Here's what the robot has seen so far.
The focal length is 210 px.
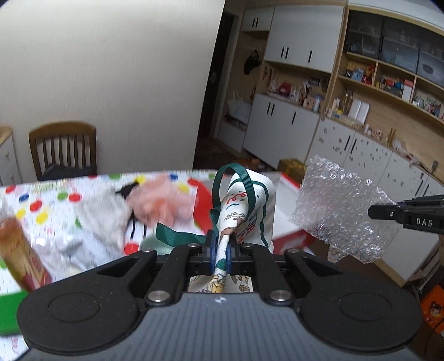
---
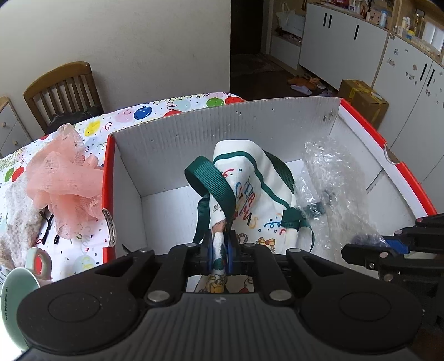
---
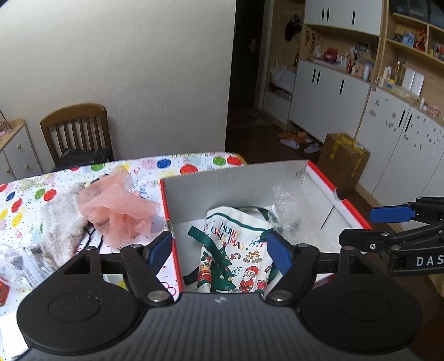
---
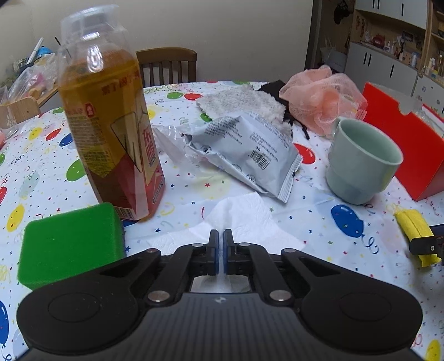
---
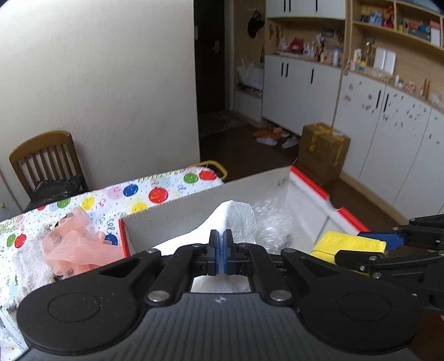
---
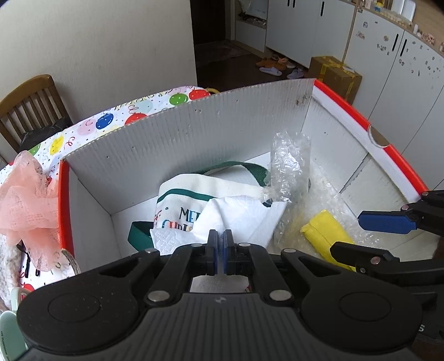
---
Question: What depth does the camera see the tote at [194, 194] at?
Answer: The camera is 0.7 feet from the tote at [194, 194].

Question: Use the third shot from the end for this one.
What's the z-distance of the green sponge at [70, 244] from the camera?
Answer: It's about 0.4 feet away.

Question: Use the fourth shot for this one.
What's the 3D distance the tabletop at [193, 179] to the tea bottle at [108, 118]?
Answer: Somewhere around 0.4 feet.

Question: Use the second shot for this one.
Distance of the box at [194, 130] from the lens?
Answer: The box at [194, 130] sits about 0.7 feet away.

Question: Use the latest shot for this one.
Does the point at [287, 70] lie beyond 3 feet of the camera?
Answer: Yep

